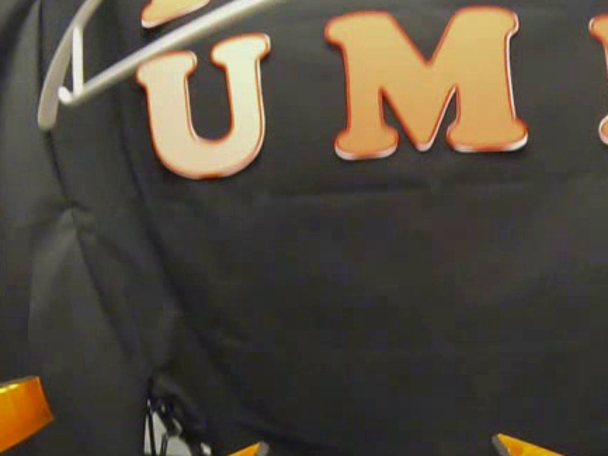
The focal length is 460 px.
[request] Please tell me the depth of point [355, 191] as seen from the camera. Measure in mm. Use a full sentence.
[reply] Measured from the camera, point [355, 191] is 889 mm away.
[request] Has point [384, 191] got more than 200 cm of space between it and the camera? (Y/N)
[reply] N
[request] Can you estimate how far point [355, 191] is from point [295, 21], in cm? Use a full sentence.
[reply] A string stretched from point [295, 21] to point [355, 191] would measure 43.2 cm.
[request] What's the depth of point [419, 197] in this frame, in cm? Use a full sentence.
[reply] Seen from the camera, point [419, 197] lies at a depth of 85.7 cm.
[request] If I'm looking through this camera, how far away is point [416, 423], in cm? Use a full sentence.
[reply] The camera is separated from point [416, 423] by 97.0 cm.
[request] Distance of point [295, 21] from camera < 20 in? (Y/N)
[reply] N
